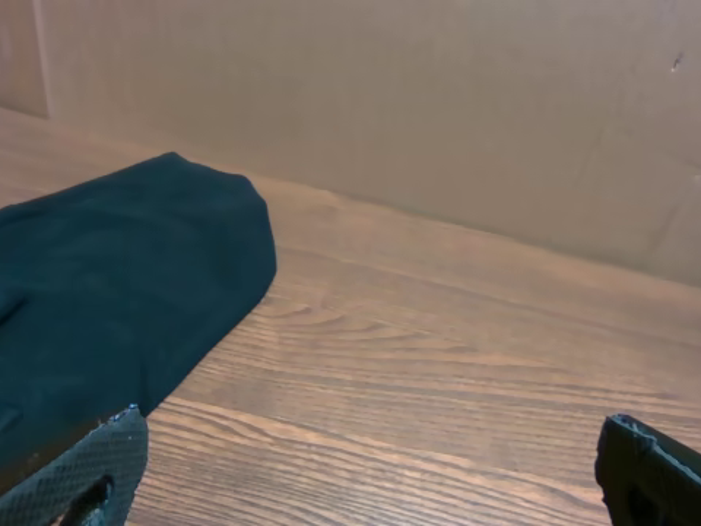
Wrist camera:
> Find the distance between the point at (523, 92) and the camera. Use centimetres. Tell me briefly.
The scene depth at the point at (523, 92) is 53.4 cm.
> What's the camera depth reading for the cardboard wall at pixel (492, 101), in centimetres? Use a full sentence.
The distance from the camera to the cardboard wall at pixel (492, 101) comes out to 54.2 cm.
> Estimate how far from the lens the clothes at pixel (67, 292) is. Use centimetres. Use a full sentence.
The clothes at pixel (67, 292) appear at a camera distance of 33.2 cm.
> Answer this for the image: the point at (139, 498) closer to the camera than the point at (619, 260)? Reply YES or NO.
YES
